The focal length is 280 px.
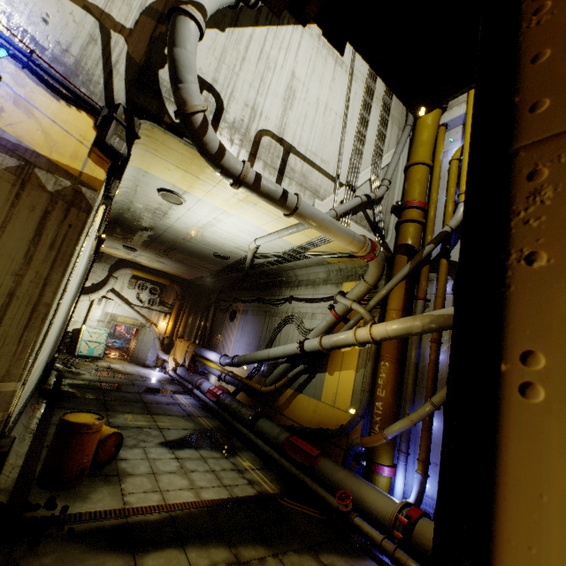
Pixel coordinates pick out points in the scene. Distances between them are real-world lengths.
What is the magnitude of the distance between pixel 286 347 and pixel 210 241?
5556 millimetres

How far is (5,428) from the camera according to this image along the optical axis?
4.29 meters

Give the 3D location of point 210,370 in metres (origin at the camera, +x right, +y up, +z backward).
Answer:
(-4.29, -5.17, -16.64)

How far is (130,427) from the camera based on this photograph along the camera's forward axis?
8.97 metres

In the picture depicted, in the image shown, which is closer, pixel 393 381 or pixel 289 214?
pixel 289 214

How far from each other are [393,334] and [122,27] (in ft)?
28.1

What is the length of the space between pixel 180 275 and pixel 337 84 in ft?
57.6

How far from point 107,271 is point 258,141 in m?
18.3

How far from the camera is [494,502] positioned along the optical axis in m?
0.51

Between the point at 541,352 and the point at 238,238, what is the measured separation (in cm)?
1092

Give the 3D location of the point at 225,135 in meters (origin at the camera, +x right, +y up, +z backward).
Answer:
(-1.31, 3.34, -6.41)

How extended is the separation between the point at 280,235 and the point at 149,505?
24.0 feet

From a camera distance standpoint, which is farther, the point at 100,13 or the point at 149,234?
the point at 149,234

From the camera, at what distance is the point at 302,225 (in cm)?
817

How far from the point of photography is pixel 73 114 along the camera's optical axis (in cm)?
452

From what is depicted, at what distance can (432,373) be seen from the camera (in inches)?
294

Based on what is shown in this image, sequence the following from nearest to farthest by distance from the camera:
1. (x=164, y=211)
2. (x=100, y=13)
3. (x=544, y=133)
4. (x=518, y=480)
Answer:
(x=518, y=480), (x=544, y=133), (x=100, y=13), (x=164, y=211)

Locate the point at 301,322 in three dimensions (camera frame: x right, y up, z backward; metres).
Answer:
(0.79, -1.71, -12.30)

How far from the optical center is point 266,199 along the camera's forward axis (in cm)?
647

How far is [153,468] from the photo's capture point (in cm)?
685

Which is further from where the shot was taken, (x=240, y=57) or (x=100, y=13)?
(x=240, y=57)

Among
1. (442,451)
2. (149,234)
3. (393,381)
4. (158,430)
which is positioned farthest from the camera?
(149,234)

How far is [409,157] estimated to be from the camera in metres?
10.1
